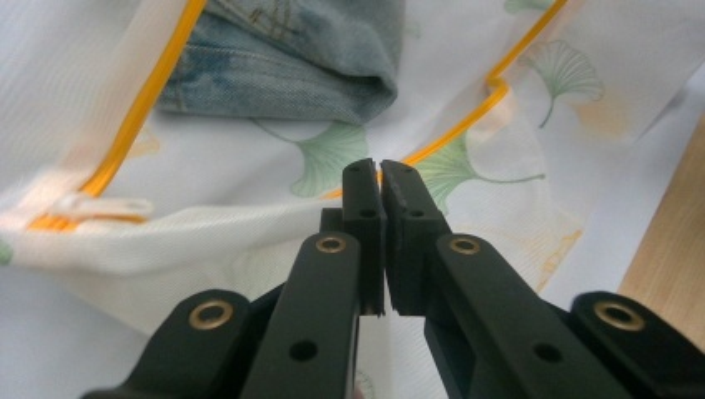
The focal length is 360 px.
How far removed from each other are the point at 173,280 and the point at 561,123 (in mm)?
217

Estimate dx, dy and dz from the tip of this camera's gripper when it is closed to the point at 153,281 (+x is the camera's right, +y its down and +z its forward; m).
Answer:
(-0.074, 0.024, 0.004)

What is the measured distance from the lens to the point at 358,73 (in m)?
0.174

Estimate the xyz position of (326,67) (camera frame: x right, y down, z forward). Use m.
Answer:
(-0.013, -0.064, 0.174)

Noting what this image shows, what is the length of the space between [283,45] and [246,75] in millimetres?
22

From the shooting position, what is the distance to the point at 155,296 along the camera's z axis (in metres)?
0.115

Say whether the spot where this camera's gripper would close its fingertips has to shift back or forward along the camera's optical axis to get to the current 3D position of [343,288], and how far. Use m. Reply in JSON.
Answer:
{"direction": "back", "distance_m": 0.049}

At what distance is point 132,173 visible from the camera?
0.158 metres

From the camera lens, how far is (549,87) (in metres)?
0.226

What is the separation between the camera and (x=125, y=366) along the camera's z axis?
0.119m

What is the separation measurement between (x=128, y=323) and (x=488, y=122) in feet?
0.624

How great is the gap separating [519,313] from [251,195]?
12.8 cm

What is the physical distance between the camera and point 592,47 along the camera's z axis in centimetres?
23.8

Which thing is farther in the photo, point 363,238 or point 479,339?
point 363,238

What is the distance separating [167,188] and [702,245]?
0.280 meters

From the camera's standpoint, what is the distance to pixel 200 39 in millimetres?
158

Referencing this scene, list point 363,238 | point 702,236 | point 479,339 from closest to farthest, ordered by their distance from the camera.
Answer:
point 479,339 → point 363,238 → point 702,236

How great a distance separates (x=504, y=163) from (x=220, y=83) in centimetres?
14.7

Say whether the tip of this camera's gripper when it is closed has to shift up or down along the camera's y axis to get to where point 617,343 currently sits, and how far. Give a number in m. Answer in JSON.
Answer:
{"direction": "down", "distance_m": 0.018}

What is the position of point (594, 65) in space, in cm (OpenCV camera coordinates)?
(15.9, -8.8, 23.5)

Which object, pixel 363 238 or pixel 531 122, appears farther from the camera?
pixel 531 122

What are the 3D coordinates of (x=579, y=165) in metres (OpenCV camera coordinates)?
(0.125, -0.019, 0.197)

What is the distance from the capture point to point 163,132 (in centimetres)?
17.0

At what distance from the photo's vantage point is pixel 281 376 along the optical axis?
0.148ft

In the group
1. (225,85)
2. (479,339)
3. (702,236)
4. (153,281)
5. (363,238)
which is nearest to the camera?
(479,339)

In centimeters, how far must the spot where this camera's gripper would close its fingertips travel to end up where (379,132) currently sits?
8.5

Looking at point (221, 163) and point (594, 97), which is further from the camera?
point (594, 97)
